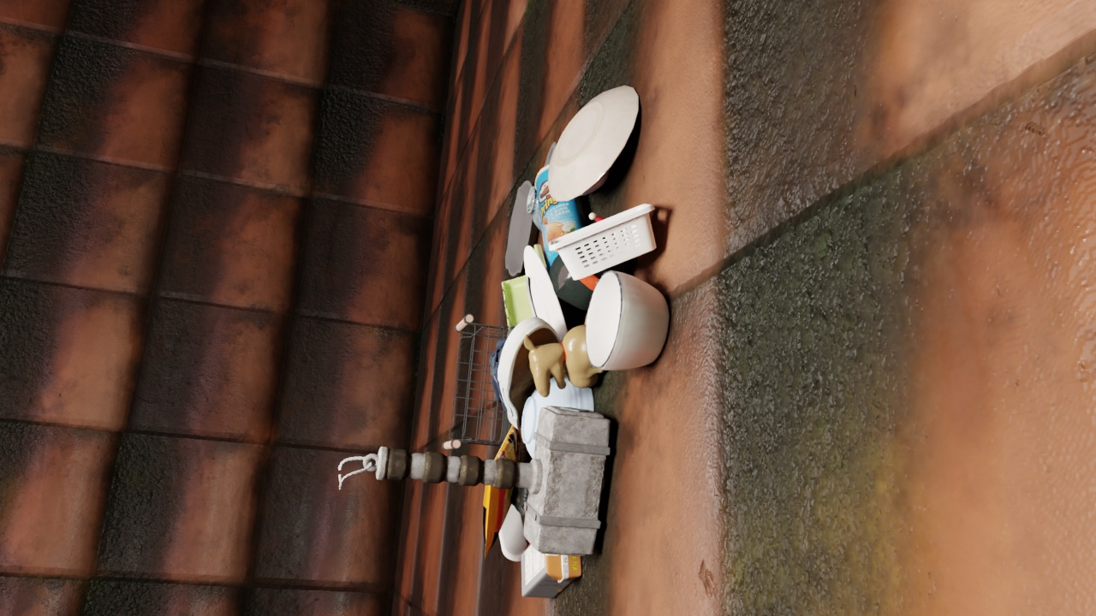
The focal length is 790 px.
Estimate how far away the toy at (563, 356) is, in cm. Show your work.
Opposite edges: (535, 387), (603, 371)
Physical size ≈ 9.3 cm
Size in pixels = √((603 - 535)² + (387 - 371)²) = 70 px
Distance from the camera = focal length × physical size / size in pixels = 790 × 9.3 / 70 = 105.0 cm
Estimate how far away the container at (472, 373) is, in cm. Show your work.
Opposite edges: (471, 314), (456, 448)
Physical size ≈ 25.0 cm
Size in pixels = √((471 - 456)² + (448 - 314)²) = 135 px
Distance from the camera = focal length × physical size / size in pixels = 790 × 25.0 / 135 = 146.3 cm
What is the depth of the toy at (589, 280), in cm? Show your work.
Opposite edges: (591, 212), (581, 309)
Physical size ≈ 12.6 cm
Size in pixels = √((591 - 581)² + (309 - 212)²) = 98 px
Distance from the camera = focal length × physical size / size in pixels = 790 × 12.6 / 98 = 101.6 cm
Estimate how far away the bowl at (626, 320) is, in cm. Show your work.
Opposite edges: (616, 271), (616, 370)
Physical size ≈ 11.4 cm
Size in pixels = 370 - 271 = 99 px
Distance from the camera = focal length × physical size / size in pixels = 790 × 11.4 / 99 = 91.0 cm
